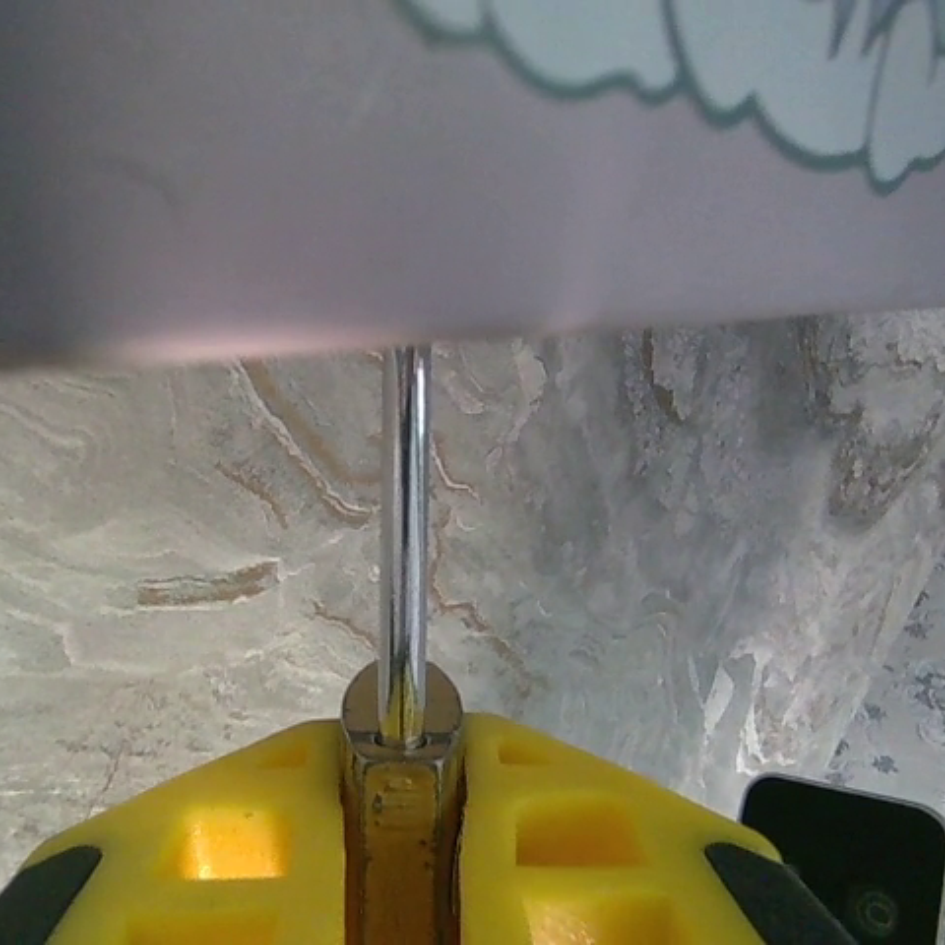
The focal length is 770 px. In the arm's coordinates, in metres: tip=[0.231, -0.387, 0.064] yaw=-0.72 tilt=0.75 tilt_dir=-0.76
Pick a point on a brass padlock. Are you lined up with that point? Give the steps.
Brass padlock: at (404, 837)
Going straight down, the gripper lands at: (192, 593)
Error right in the picture: about -0.012 m (measured in the arm's xy plane; from this camera angle, the point appears right of the landing spot)
Error up in the picture: about 0.011 m (measured in the arm's xy plane; from this camera angle, the point appears below the landing spot)
Picture right, in the arm's axes = (cos(yaw), sin(yaw)) = (cos(-0.72), sin(-0.72)) = (0.752, -0.659)
Picture up, in the arm's axes = (-sin(yaw), cos(yaw)) = (0.659, 0.752)
Move = error right * picture right + error up * picture up = -0.012 * (0.752, -0.659) + 0.011 * (0.659, 0.752) = (-0.002, 0.016) m
New position = tip + move = (0.231, -0.387) + (-0.002, 0.016) = (0.229, -0.371) m
Length of the move = sqrt((-0.002)^2 + 0.016^2) = 0.016 m
Lined up (within 0.02 m)? 0.016 < 0.02, so yes
